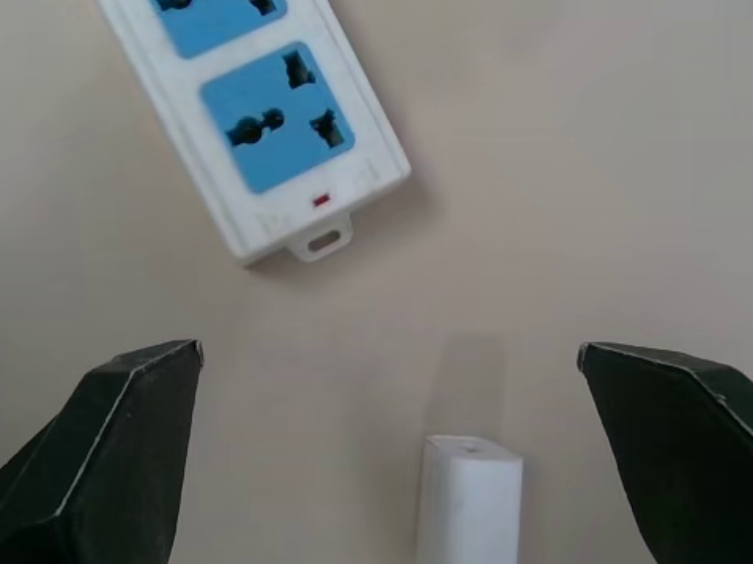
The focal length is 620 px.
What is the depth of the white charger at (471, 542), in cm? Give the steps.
True span ≈ 3.3 cm
Edges: (418, 539), (519, 545)
Apparent span = sqrt((519 - 418)^2 + (545 - 539)^2) = 101 px
Depth = focal length * true span / apparent span = 620 * 3.3 / 101 = 20.3 cm
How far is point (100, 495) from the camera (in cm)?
6.3
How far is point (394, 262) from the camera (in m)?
0.212
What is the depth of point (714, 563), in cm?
7.1
